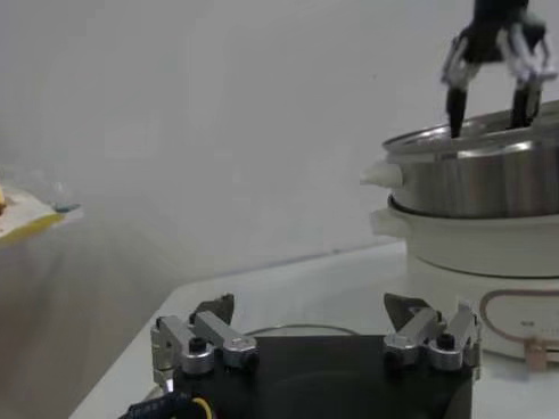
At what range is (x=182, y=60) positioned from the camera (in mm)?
714

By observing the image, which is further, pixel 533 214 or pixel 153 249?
pixel 153 249

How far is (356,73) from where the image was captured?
69.6 centimetres

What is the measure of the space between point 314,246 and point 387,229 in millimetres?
345

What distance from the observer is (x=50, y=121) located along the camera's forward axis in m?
0.757

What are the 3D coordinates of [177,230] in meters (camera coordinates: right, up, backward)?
(-0.213, -0.044, -0.786)

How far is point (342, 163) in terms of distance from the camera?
733mm

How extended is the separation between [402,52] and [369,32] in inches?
2.81

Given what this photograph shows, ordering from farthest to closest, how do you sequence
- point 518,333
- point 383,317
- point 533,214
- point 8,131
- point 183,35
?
point 8,131, point 183,35, point 383,317, point 518,333, point 533,214

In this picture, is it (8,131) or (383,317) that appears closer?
(383,317)

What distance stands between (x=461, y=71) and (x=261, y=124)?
403mm

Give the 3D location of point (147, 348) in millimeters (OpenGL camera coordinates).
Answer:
(-194, -205, -551)

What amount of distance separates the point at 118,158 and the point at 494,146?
0.683 meters

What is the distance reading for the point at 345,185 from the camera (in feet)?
2.431

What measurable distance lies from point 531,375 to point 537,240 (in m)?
0.127

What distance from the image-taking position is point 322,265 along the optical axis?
71.3 centimetres

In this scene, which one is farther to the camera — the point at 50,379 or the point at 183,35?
the point at 50,379

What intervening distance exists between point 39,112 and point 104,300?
41.2cm

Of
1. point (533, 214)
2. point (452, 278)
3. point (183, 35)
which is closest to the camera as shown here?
point (533, 214)

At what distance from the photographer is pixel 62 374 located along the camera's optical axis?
88.3 cm

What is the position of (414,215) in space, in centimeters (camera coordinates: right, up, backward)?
(14.1, -0.7, -38.5)

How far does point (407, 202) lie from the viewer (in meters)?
0.406

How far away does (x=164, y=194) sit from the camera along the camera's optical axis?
30.39 inches
